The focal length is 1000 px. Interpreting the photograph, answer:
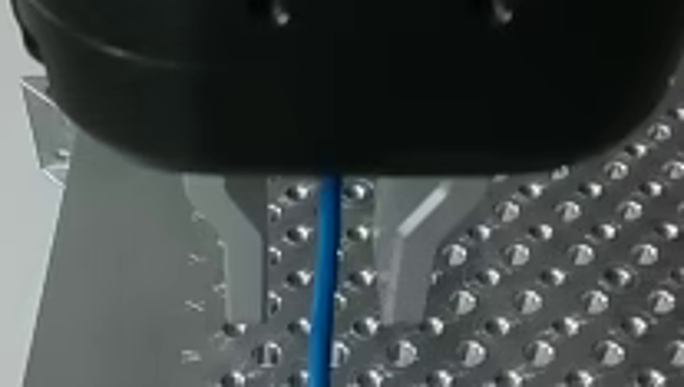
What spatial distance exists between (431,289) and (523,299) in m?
0.029

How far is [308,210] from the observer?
1.118ft

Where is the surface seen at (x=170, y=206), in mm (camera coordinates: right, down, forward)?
(-59, 4, 340)

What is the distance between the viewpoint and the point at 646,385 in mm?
296

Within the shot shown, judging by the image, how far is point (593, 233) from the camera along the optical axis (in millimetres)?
339

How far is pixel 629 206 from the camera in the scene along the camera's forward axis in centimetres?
34.9

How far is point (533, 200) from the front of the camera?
1.142 ft

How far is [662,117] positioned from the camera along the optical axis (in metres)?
0.381

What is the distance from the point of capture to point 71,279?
0.315m

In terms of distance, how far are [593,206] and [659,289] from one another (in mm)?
39

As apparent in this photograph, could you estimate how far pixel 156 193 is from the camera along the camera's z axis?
0.345 m

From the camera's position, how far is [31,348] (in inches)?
11.59

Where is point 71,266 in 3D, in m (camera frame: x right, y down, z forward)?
(-0.088, 0.023, 0.319)

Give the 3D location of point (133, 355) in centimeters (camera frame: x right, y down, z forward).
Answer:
(-6.2, 4.8, 29.4)
